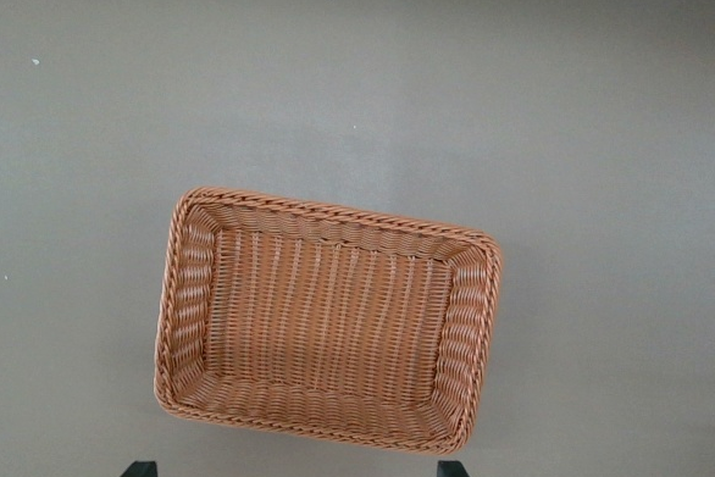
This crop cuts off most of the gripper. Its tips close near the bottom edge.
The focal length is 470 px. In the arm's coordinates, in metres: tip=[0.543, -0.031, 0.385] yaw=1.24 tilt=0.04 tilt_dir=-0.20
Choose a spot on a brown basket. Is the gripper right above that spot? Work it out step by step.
Brown basket: pixel (320, 321)
Going straight down, the gripper lands at: (318, 303)
Gap right in the image: about 0.002 m
Gap up in the image: about -0.022 m
Image right, in the arm's axes = (cos(yaw), sin(yaw)) = (cos(1.24), sin(1.24)) = (0.325, 0.946)
Image up, in the arm's axes = (-sin(yaw), cos(yaw)) = (-0.946, 0.325)
Move = gap right * image right + gap up * image up = 0.002 * (0.325, 0.946) + (-0.022) * (-0.946, 0.325) = (0.021, -0.005) m
Target = tip + move = (0.543, -0.031) + (0.021, -0.005) = (0.564, -0.036) m
Distance to move = sqrt(0.021^2 + (-0.005)^2) = 0.022 m
Lined up (within 0.02 m)? 0.022 >= 0.02, so no
